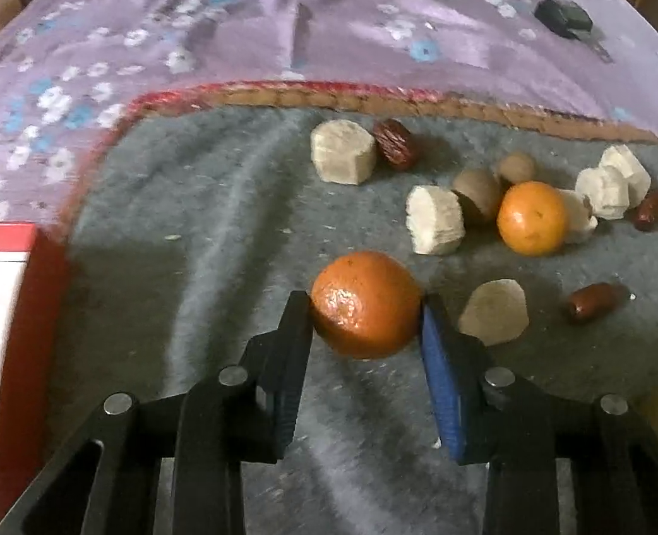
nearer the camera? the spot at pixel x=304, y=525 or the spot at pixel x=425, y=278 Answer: spot at pixel x=304, y=525
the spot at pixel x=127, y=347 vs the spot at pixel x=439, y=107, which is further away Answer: spot at pixel x=439, y=107
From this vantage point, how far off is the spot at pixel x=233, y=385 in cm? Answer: 8.2
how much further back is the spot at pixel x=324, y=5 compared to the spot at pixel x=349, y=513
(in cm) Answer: 15.1
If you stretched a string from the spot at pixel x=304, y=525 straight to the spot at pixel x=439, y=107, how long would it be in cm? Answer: 21.1
